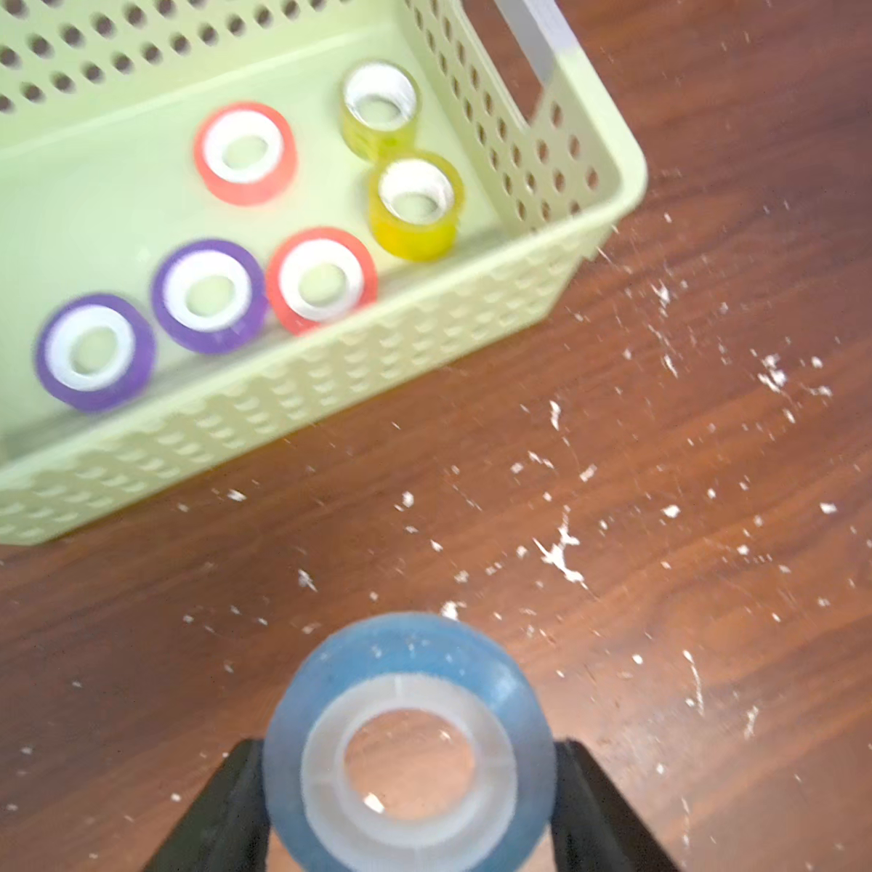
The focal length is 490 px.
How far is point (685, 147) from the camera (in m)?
0.279
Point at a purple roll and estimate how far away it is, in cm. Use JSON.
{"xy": [102, 389], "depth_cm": 22.6}
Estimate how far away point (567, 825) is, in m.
0.080
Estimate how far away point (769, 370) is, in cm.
25.6
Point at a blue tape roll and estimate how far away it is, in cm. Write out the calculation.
Position in the image: (402, 661)
Opposite edges: (264, 742), (552, 742)
Size in pixels = 552 - 264 = 288 px
Real size ≈ 4.8 cm
Distance from the camera = focal length · real size / size in pixels = 490 · 4.8 / 288 = 8.2 cm
